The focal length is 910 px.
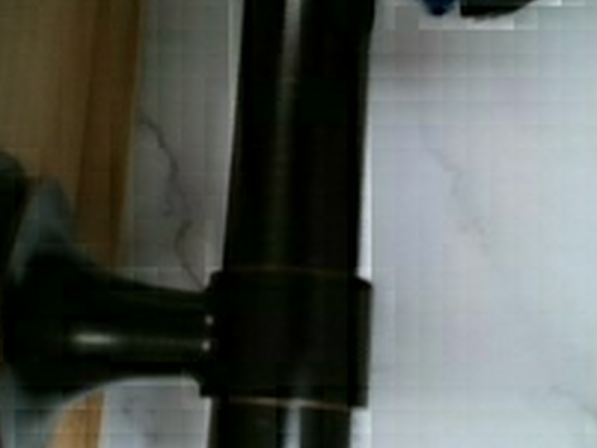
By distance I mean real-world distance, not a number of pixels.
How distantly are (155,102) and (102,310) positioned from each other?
334 mm

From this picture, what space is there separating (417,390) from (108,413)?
0.593ft

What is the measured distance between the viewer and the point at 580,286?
56.0 cm

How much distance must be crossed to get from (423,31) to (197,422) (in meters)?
0.285

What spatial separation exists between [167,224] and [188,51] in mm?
111

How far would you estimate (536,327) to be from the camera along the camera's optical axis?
55.2 cm

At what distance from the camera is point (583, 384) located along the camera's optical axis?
546 mm

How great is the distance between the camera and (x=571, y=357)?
1.802 ft

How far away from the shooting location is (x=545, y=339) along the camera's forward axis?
55.1cm

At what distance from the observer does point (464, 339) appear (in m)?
0.549

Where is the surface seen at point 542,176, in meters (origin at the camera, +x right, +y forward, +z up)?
(0.151, 0.574, 0.030)

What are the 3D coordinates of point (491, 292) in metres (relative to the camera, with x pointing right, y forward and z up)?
(0.117, 0.556, -0.041)

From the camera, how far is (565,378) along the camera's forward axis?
54.6 centimetres

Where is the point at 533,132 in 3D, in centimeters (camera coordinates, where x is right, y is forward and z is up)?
(14.7, 58.1, 5.8)

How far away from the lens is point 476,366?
546mm

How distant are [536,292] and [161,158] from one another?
24.1cm

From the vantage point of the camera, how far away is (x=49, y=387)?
24.5cm

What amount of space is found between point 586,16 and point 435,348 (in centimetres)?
24.0
